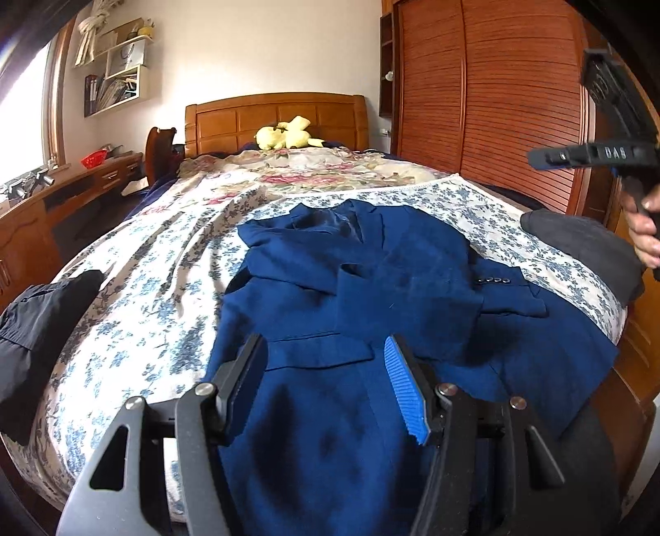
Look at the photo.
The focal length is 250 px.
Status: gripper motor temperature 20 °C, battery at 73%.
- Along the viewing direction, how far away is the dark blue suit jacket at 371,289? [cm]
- 21.8cm
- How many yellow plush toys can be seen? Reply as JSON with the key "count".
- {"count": 1}
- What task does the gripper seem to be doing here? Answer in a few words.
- Handling or folding clothes
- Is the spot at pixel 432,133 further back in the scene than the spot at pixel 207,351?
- yes
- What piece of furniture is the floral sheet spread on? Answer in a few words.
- A bed
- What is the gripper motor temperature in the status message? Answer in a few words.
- 20 °C
